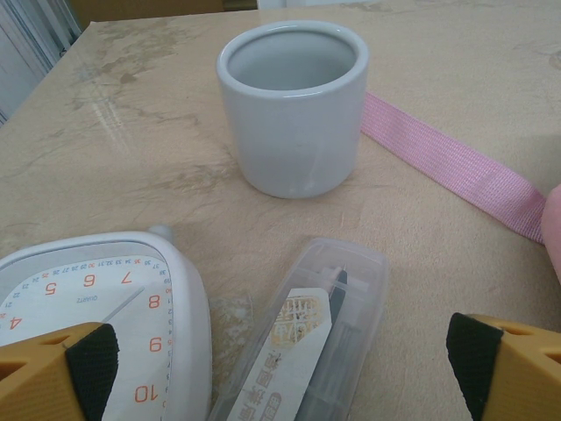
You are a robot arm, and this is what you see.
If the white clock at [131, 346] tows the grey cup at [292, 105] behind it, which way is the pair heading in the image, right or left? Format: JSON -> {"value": "left"}
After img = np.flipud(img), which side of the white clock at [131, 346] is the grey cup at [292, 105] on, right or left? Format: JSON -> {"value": "right"}
